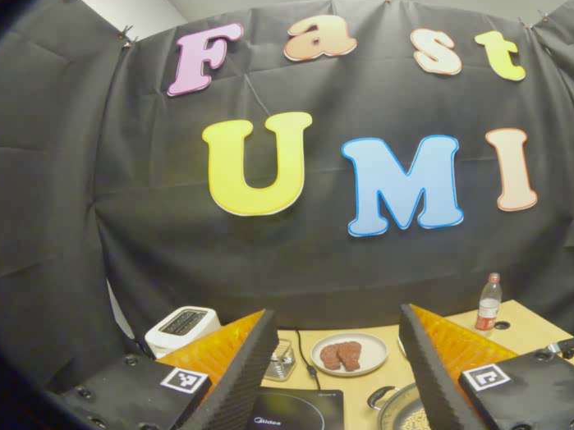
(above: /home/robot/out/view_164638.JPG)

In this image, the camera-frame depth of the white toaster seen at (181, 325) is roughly six hundred twenty-one millimetres.
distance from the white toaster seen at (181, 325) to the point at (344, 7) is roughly one thousand four hundred thirty millimetres
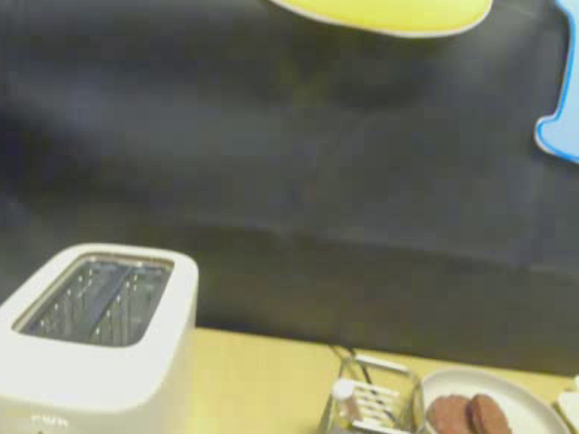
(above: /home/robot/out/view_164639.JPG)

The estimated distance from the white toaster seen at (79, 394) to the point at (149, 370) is forty-four millimetres.
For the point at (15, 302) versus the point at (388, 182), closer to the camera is the point at (15, 302).
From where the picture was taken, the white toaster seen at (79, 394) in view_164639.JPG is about two hundred nine millimetres away.
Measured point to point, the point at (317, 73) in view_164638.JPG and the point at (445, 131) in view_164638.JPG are five hundred five millimetres apart.
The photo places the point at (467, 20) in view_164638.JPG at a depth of six hundred forty-three millimetres.
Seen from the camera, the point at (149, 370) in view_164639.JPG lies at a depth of two hundred forty-one millimetres.
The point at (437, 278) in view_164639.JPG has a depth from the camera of six hundred twenty-two millimetres.
